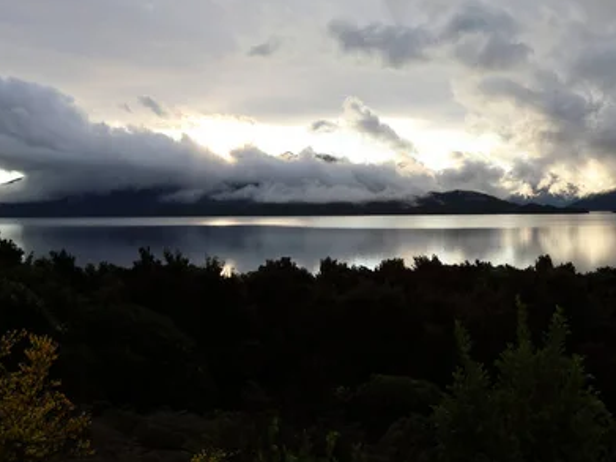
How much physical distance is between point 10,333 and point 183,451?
7.59 ft

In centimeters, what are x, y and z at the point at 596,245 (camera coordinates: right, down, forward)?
(3359, 168, 6768)

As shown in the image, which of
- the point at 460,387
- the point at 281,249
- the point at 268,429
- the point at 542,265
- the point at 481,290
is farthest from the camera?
the point at 281,249

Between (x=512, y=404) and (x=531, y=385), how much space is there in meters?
0.25

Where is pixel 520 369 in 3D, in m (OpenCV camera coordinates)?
(1.93, 1.25, 5.36)

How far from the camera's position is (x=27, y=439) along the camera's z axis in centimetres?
513

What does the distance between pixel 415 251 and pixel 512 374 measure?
59258 millimetres

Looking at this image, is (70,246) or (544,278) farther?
(70,246)

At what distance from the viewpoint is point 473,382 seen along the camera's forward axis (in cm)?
519

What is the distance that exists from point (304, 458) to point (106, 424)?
310cm

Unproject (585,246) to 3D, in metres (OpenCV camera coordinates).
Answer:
(31.32, 1.81, 65.70)

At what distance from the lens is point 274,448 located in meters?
6.12

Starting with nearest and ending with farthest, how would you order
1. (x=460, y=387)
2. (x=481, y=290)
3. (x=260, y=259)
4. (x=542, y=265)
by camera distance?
(x=460, y=387) < (x=481, y=290) < (x=542, y=265) < (x=260, y=259)

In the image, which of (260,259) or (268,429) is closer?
(268,429)

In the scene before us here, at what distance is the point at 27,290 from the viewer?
30.7ft

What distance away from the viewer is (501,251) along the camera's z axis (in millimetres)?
61305

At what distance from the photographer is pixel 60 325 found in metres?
9.51

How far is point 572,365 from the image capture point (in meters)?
5.18

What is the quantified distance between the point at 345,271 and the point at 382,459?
10711mm

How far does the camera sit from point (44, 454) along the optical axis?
5480 millimetres

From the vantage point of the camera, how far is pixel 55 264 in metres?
14.7

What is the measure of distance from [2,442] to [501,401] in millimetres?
4250

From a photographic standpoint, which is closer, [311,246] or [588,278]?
[588,278]
